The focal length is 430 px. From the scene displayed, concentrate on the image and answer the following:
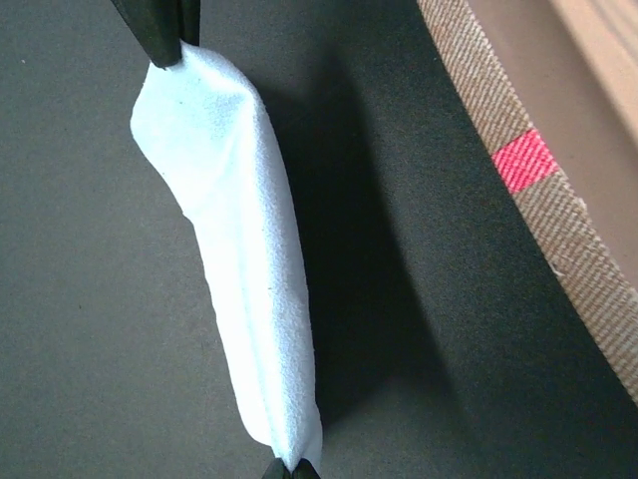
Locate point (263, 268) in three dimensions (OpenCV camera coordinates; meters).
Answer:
(-0.014, 0.007, 0.110)

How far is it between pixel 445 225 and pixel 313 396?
0.068 meters

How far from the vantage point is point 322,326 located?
150 mm

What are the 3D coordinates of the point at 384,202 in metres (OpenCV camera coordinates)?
(0.021, -0.012, 0.145)

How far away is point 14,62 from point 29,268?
0.101m

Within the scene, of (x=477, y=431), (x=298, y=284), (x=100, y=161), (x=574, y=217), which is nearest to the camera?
(x=574, y=217)

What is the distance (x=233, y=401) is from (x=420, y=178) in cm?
10.4

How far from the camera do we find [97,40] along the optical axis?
18.3cm

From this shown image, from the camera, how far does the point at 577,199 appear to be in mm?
82

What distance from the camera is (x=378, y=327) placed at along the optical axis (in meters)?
0.144

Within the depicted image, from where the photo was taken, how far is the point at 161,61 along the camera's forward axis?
4.44 inches

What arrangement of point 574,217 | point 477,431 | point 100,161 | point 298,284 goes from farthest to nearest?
point 100,161
point 477,431
point 298,284
point 574,217

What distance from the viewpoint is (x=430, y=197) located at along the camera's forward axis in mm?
141

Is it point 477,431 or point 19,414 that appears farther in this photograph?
point 19,414

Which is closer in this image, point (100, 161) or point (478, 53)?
point (478, 53)

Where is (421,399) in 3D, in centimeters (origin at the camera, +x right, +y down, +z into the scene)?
(3.2, 5.1, 14.0)

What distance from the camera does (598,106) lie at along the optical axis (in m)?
0.122

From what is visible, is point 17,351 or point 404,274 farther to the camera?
point 17,351

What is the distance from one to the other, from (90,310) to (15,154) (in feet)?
0.284

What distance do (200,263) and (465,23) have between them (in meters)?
0.119

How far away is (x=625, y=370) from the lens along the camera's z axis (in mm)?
84

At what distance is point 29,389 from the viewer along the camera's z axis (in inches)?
7.34

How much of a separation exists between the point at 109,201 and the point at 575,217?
16.6 cm
